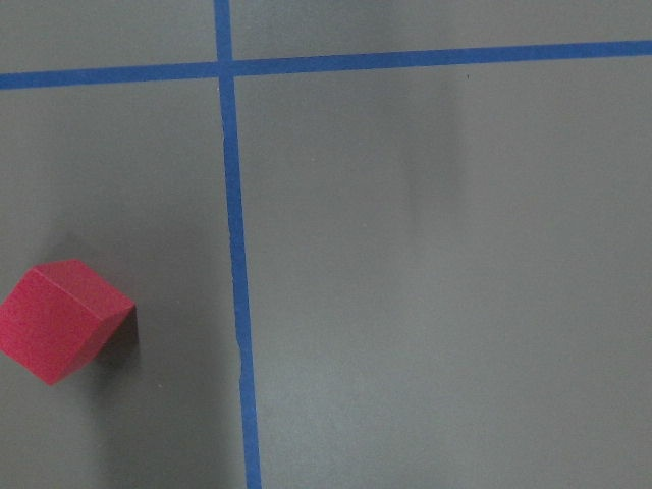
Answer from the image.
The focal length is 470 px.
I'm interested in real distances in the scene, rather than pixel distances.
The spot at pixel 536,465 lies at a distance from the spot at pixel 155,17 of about 40.2 centimeters.
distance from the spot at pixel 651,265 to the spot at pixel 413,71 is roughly 21.4 centimeters
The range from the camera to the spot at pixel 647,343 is 33.1 centimeters.
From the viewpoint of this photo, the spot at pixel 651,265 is 32.8 centimeters away.
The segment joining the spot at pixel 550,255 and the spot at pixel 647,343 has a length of 9.6 centimeters.
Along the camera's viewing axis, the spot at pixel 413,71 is 31.4 centimeters out.
